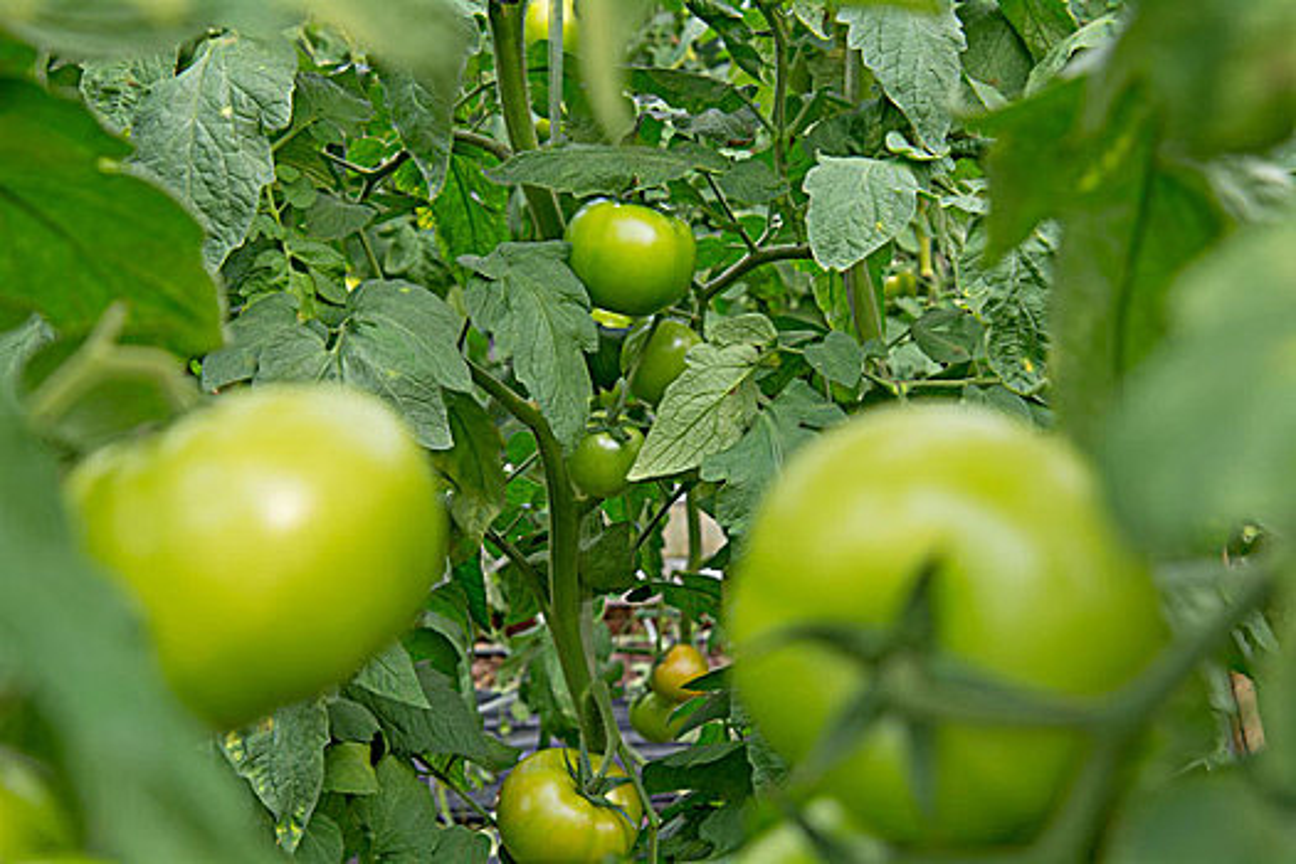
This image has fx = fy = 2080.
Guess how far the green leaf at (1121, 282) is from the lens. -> 43.3 centimeters, roughly.
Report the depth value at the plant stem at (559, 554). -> Around 95.6 centimeters.
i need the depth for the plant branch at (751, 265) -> 93.4 centimeters or so.
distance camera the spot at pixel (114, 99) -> About 77.9 centimeters from the camera.
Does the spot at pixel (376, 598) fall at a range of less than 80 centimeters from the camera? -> yes
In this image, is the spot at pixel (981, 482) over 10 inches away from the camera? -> yes
